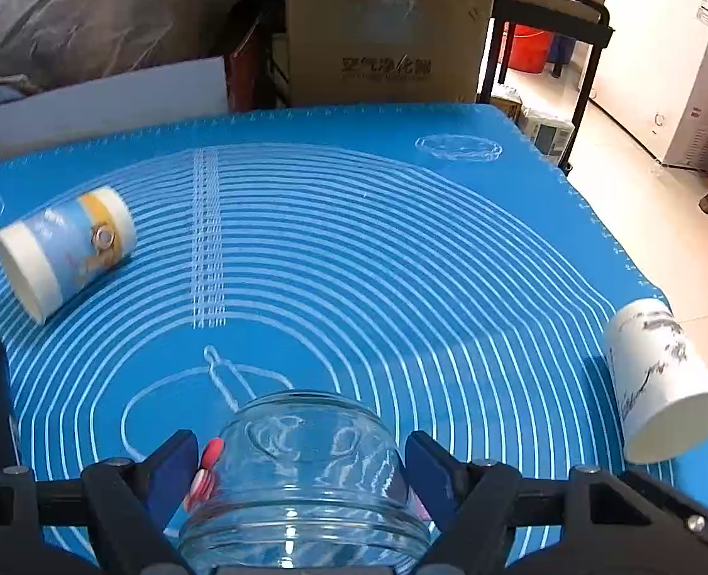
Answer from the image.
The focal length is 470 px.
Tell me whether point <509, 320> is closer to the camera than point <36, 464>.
No.
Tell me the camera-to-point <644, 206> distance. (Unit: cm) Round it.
131 centimetres.
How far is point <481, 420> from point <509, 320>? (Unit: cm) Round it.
8 centimetres.
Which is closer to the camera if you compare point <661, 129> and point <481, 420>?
Point <481, 420>.
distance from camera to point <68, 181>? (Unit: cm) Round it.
38 centimetres.
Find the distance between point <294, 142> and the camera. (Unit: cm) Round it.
43 centimetres.
